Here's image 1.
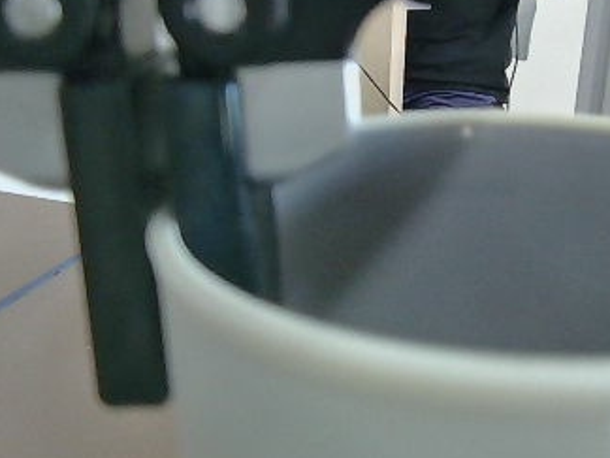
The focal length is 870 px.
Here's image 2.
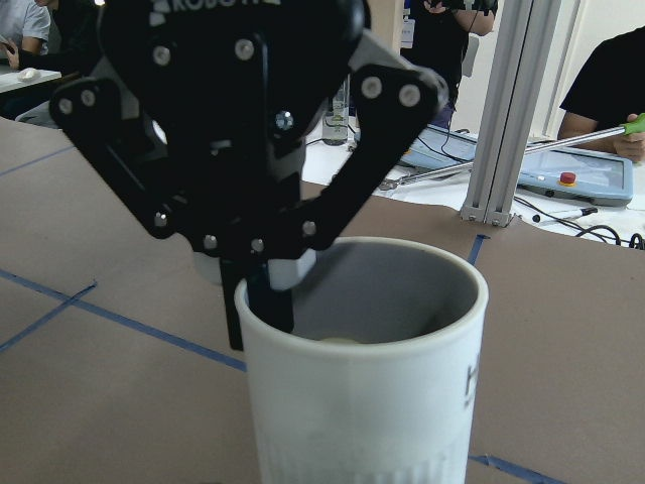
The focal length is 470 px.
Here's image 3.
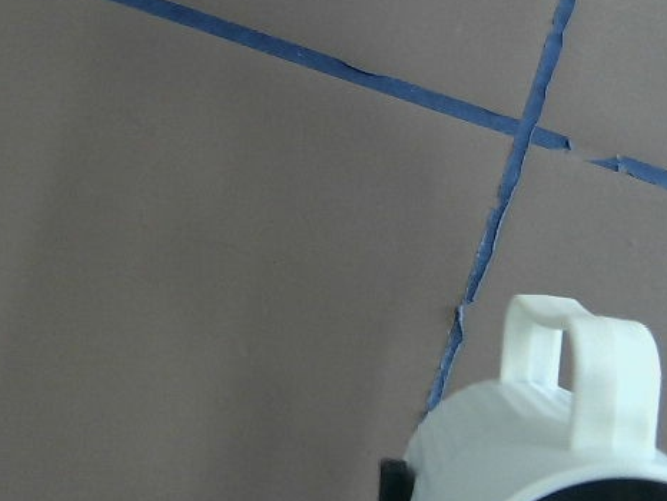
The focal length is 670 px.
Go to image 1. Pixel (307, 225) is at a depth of 14.4 cm.
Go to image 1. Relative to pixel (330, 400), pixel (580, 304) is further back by 7.2 cm.
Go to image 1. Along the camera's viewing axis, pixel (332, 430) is 8.3 cm out.
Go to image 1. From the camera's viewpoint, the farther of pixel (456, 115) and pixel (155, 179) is pixel (456, 115).
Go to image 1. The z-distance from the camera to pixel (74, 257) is 72.1 cm.
